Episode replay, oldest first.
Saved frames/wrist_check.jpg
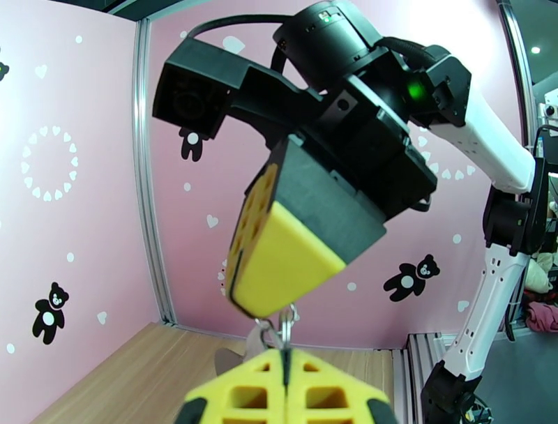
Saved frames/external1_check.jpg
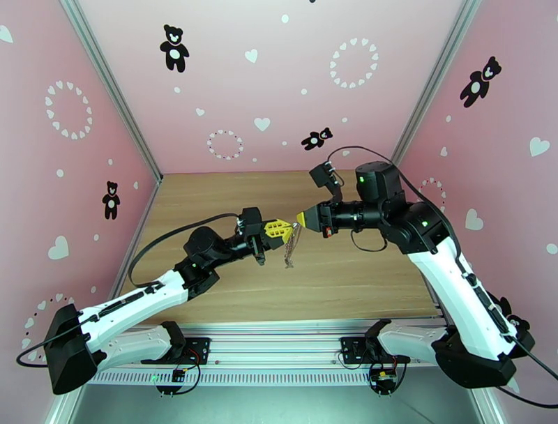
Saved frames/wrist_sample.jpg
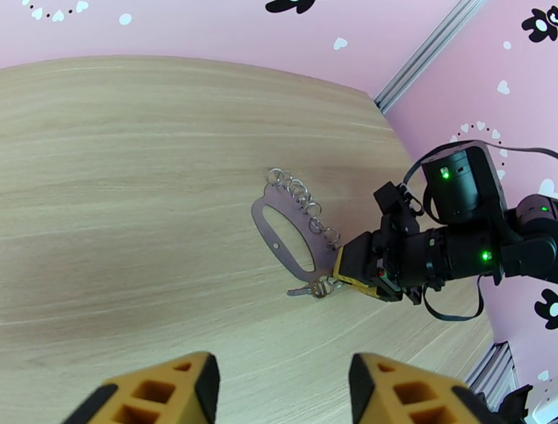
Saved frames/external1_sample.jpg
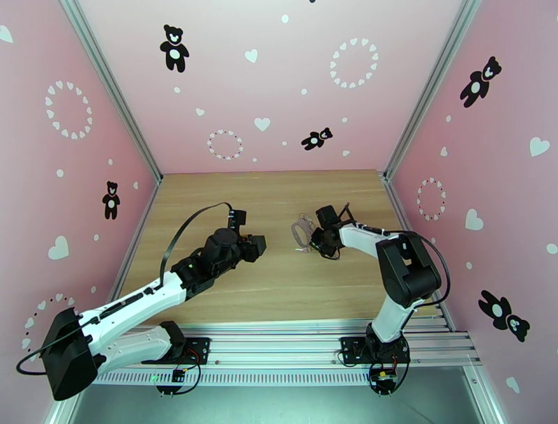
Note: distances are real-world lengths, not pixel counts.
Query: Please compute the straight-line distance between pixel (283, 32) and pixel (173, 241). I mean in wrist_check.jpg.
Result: Around 754 millimeters.
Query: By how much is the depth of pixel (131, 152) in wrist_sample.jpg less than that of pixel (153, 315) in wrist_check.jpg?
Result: 491 millimeters.
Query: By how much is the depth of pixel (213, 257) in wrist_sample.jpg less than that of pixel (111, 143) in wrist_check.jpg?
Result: 366 millimeters.
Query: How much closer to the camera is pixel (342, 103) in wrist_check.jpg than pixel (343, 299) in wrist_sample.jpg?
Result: 224 millimeters.
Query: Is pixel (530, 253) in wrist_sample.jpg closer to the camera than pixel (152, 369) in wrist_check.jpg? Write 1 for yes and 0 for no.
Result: 1
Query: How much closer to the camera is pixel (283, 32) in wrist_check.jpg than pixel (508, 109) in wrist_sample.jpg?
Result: 335 millimeters.
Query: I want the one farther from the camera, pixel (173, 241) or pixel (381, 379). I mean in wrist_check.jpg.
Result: Pixel (173, 241).
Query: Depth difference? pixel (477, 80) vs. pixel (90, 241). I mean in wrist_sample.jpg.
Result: Around 294 millimeters.
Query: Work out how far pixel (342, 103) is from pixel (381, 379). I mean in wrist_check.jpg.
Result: Around 579 millimeters.
